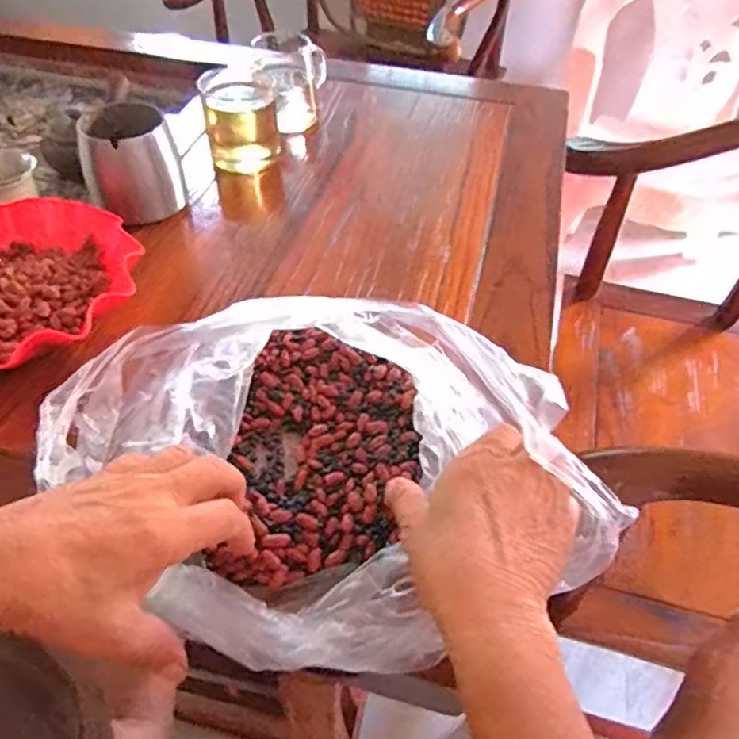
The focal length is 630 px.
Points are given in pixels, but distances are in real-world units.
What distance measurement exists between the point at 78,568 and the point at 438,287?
0.375 metres

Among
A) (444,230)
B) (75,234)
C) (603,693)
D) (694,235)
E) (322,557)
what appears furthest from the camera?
(694,235)

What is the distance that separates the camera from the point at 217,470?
33.6 cm

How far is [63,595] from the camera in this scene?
263mm

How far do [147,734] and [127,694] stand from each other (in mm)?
45

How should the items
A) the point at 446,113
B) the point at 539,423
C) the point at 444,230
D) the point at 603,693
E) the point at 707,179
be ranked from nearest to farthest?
the point at 539,423 < the point at 444,230 < the point at 446,113 < the point at 603,693 < the point at 707,179

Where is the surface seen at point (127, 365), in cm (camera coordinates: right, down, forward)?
(-15.3, -0.3, 39.6)

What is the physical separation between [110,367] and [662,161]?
706 millimetres

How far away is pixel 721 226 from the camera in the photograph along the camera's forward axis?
5.445 feet

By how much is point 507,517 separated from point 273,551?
140 mm

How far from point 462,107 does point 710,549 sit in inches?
23.05

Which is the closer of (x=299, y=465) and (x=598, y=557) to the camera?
(x=598, y=557)

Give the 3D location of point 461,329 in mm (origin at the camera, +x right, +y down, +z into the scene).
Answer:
(54, -23, 368)

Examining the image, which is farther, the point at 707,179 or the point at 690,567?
the point at 707,179

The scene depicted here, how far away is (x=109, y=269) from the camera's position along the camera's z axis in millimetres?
505

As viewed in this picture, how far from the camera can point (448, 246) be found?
59.0 centimetres

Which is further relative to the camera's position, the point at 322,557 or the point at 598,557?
the point at 322,557

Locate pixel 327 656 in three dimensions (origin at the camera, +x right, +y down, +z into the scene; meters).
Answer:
(-0.020, 0.138, 0.302)

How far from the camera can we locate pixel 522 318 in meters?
0.523

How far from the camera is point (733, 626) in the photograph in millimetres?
562

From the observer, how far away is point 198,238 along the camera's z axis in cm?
59.9

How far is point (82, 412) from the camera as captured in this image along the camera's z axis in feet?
1.245

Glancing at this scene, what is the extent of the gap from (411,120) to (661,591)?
60.1 cm
